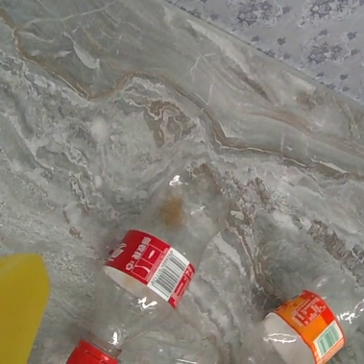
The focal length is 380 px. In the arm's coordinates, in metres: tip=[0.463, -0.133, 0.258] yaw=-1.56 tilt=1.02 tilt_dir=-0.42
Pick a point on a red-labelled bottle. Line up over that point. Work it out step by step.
Red-labelled bottle: at (152, 263)
Going straight down, the gripper lands at: (53, 298)
Offset right in the image: about 0.050 m
Offset up in the image: about 0.021 m
Image right, in the arm's axes = (cos(yaw), sin(yaw)) = (cos(-1.56), sin(-1.56)) = (0.011, -1.000)
Image up, in the arm's axes = (-sin(yaw), cos(yaw)) = (1.000, 0.011)
Move = offset right * image right + offset up * image up = 0.050 * (0.011, -1.000) + 0.021 * (1.000, 0.011) = (0.022, -0.050) m
New position = tip + move = (0.463, -0.133) + (0.022, -0.050) = (0.485, -0.183) m
Distance to move = sqrt(0.022^2 + (-0.050)^2) = 0.055 m
Already lined up (within 0.02 m)? 0.055 >= 0.02, so no
